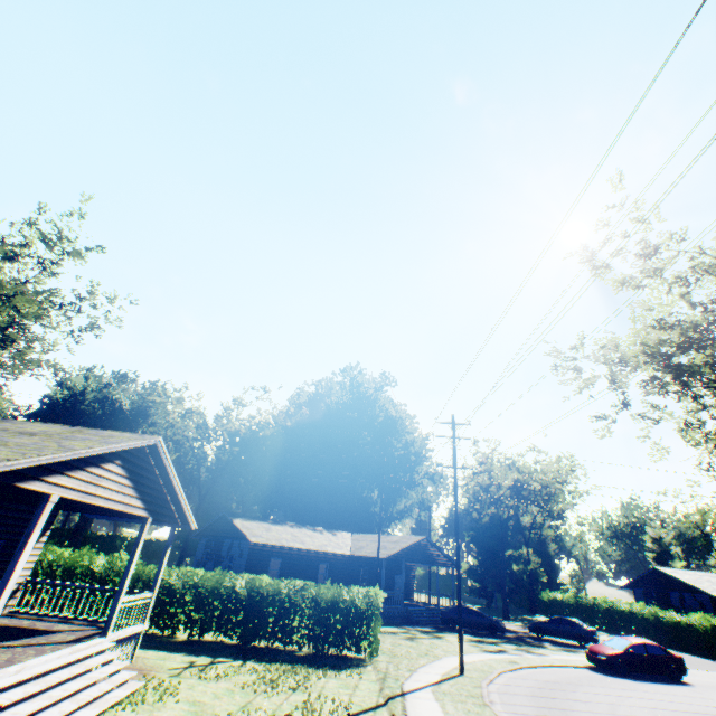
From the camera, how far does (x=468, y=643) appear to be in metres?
22.5

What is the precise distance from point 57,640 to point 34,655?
5.56ft

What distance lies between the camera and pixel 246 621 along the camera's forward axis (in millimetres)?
16422

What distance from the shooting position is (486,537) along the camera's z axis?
56.0 m

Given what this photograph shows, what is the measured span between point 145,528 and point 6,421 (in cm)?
554

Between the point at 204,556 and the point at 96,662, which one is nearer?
the point at 96,662

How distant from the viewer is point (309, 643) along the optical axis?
16375 millimetres

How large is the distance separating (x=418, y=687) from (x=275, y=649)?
23.0 feet

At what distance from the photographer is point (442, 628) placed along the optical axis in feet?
93.7

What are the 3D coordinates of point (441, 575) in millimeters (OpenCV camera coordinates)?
(17854, 46612, 76688)

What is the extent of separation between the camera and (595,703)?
1389 cm

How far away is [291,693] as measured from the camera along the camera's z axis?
11.5m

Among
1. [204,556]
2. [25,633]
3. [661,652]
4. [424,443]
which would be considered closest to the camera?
[25,633]

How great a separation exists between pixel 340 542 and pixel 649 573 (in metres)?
35.5

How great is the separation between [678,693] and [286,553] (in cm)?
2472

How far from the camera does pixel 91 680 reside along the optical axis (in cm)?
902

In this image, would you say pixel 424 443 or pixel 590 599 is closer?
pixel 590 599

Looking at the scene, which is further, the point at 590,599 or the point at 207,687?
the point at 590,599

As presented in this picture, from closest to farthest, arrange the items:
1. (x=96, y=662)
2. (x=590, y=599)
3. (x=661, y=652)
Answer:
(x=96, y=662)
(x=661, y=652)
(x=590, y=599)

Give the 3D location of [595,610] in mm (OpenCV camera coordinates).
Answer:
(28057, 29773, 42250)

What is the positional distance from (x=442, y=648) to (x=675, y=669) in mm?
12517

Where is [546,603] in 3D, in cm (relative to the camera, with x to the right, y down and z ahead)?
(2783, 3625, 5284)

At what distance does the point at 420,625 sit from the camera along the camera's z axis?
28.4 m
